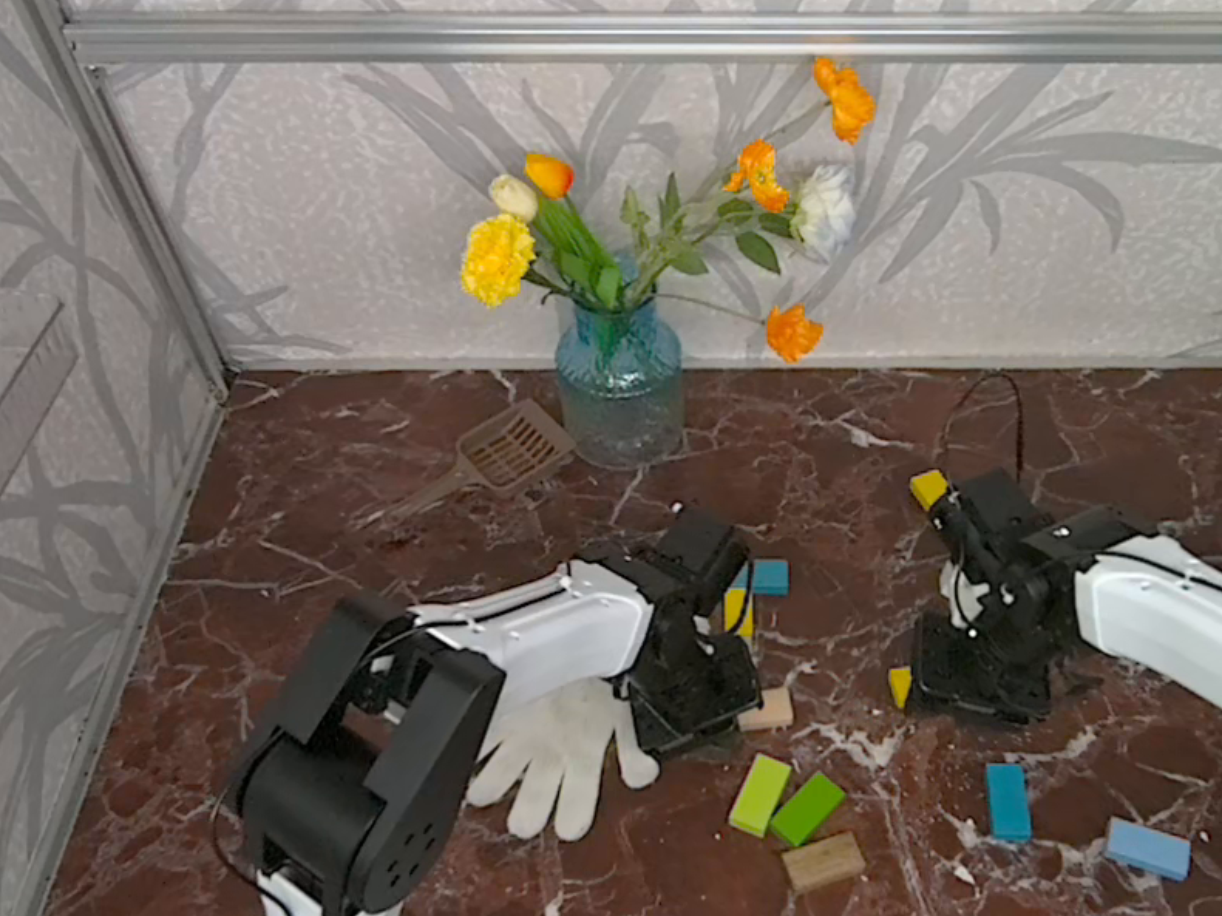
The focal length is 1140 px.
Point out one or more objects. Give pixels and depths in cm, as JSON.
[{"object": "dark green block", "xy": [805, 814], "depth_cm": 90.7}, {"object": "blue glass vase", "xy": [624, 414], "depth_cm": 106.8}, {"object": "dark wood block", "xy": [833, 859], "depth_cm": 88.2}, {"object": "lime green block", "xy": [765, 780], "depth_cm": 92.5}]
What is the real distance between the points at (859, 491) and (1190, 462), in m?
0.341
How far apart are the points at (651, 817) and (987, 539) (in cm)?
37.0
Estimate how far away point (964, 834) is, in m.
0.909
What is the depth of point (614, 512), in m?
1.116
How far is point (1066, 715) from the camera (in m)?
0.975
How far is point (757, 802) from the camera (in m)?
0.912
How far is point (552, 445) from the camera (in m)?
1.151
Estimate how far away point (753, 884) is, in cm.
88.3
